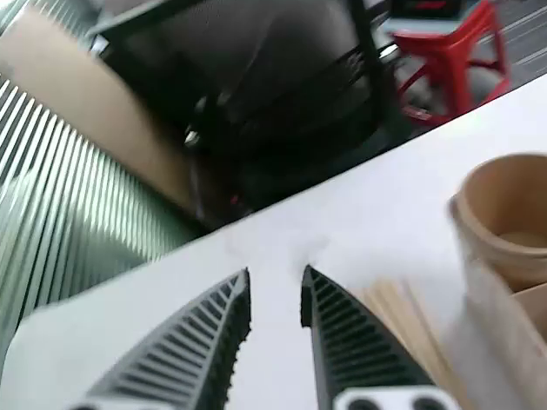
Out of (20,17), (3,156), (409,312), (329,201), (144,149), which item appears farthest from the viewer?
(144,149)

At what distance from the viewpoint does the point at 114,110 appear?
1.19 m

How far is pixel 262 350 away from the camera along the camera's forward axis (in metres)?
0.43

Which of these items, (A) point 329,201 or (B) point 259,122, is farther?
(B) point 259,122

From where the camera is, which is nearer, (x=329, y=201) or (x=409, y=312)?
(x=409, y=312)

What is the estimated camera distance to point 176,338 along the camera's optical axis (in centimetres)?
9.5

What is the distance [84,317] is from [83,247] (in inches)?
13.76

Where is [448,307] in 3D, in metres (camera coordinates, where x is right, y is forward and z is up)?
(0.169, 0.381, -0.099)

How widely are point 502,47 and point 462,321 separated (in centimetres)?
136.9

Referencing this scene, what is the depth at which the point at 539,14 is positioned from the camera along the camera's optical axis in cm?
163.1

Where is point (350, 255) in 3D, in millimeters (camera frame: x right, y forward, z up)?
(90, 459, -60)

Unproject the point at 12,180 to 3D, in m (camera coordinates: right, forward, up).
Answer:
(-0.517, 0.781, 0.049)

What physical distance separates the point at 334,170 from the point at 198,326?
0.79 metres

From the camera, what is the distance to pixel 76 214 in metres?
0.90

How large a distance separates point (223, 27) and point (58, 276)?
0.57 metres

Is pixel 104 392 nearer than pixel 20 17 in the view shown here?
Yes

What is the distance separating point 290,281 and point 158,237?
0.76 metres

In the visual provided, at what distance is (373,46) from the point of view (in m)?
0.78

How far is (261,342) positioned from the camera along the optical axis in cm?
43.6

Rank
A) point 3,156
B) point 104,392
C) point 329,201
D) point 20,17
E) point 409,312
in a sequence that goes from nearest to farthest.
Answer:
point 104,392 → point 409,312 → point 329,201 → point 3,156 → point 20,17

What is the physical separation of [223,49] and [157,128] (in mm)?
727

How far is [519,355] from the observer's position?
266 millimetres

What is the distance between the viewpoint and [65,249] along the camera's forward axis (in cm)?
82.6
